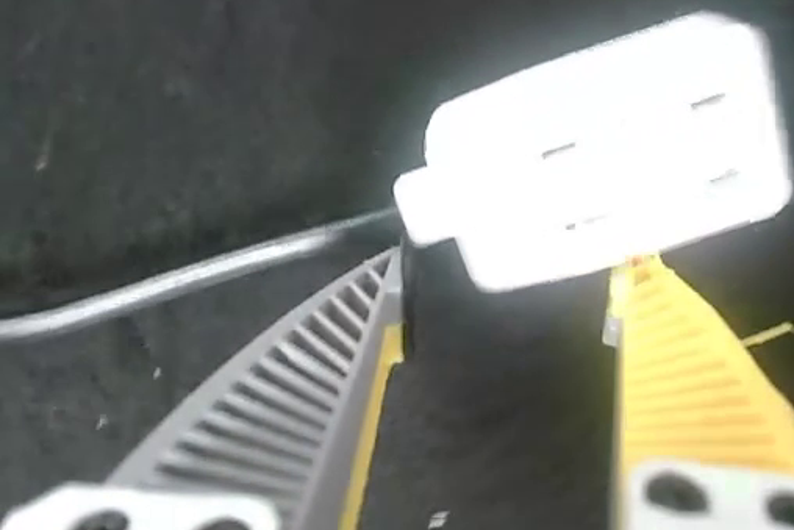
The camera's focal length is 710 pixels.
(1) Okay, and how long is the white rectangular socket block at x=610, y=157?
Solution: 0.058 meters
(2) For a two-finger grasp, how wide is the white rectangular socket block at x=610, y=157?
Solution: 0.032 meters
